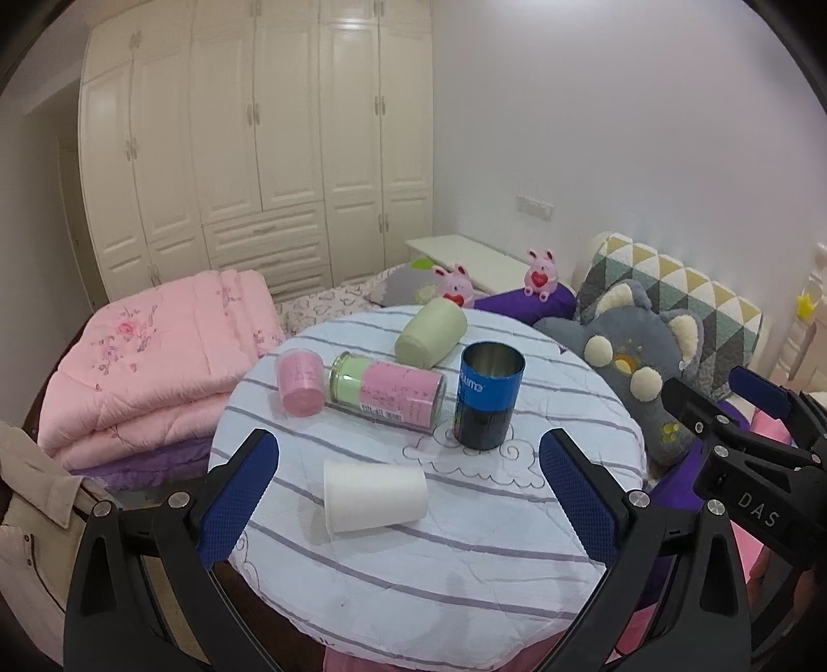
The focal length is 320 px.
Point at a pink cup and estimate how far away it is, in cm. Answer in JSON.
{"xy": [300, 383], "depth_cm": 36.7}
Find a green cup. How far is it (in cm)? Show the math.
Position in the image: (432, 334)
Endpoints: (411, 318), (448, 352)
Apparent size = sqrt((448 - 411)^2 + (352 - 318)^2) = 50 px
True size: about 7.3 cm
Depth = focal length * true size / apparent size = 320 * 7.3 / 50 = 46.7 cm
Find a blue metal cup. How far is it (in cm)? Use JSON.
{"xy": [487, 396], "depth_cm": 29.4}
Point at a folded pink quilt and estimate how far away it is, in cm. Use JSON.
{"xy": [150, 362], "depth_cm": 71.5}
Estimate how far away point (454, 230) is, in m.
2.045
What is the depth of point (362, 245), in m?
2.100
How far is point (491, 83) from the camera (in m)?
1.269
